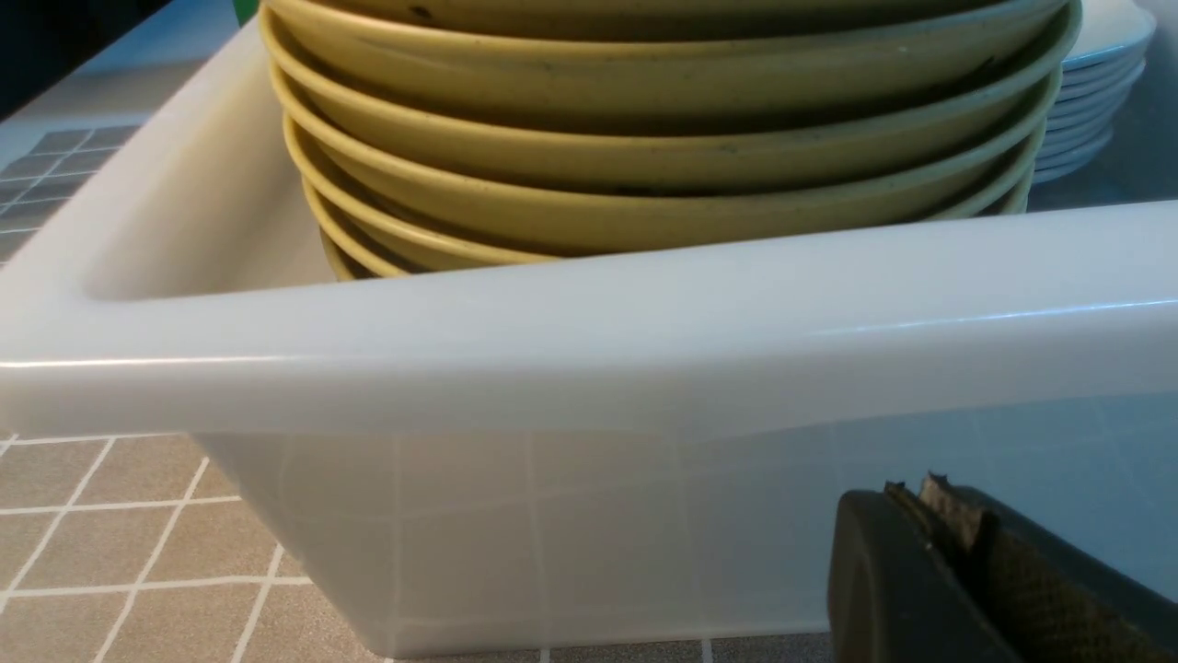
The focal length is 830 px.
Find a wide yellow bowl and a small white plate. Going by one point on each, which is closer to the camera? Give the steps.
Wide yellow bowl: pixel (676, 88), depth ~ 14.5 cm
Small white plate: pixel (1123, 30), depth ~ 35.1 cm
Comparison: 14.5 < 35.1
Answer: wide yellow bowl
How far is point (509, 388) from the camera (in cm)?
12.5
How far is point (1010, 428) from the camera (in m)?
0.170
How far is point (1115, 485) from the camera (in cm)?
18.4
